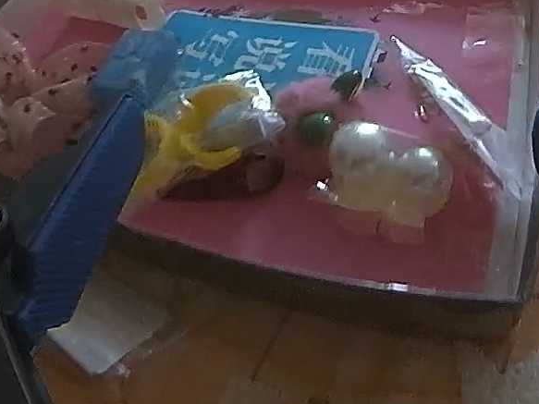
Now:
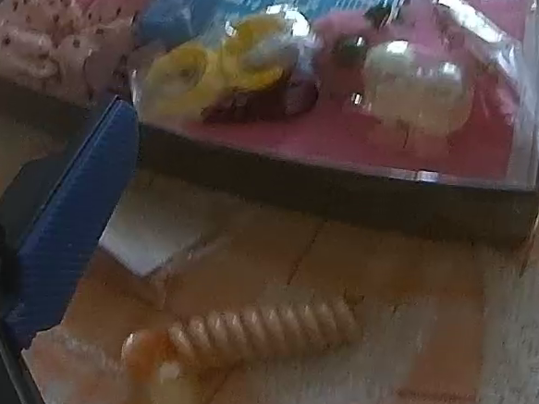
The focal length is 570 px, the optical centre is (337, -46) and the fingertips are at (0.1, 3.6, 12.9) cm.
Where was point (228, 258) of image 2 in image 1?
[188, 353]
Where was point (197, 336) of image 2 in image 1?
out of view
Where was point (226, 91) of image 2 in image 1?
[182, 170]
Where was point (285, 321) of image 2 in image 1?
out of view
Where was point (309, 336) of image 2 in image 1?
out of view
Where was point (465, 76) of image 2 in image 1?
[442, 160]
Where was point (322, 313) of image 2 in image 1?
out of view
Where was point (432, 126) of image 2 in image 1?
[405, 215]
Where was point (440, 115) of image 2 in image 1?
[415, 203]
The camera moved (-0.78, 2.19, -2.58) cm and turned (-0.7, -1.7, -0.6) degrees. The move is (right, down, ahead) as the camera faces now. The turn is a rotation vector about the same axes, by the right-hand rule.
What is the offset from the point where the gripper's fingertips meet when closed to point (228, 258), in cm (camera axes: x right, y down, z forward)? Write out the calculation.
Same point in image 1: (188, 353)
Lens distortion: too large to triangulate
Estimated depth ≈ 17.9 cm
Right of the camera ≈ -3.9 cm
Down from the camera ≈ 10.8 cm
Offset = (right, down, depth) - fingertips = (-3.9, 10.8, 17.9) - (0.1, 3.6, 12.9) = (-4.0, 7.2, 5.0) cm
Would closing now pinch that exact spot? no
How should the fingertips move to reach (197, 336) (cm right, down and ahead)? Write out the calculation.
Same point in image 1: out of view, so can't triangulate
Estimated depth ≈ 14.0 cm
Right of the camera ≈ -4.3 cm
Down from the camera ≈ 11.5 cm
Offset = (right, down, depth) - fingertips = (-4.3, 11.5, 14.0) - (0.1, 3.6, 12.9) = (-4.4, 7.9, 1.1) cm
Would closing now pinch that exact spot? no
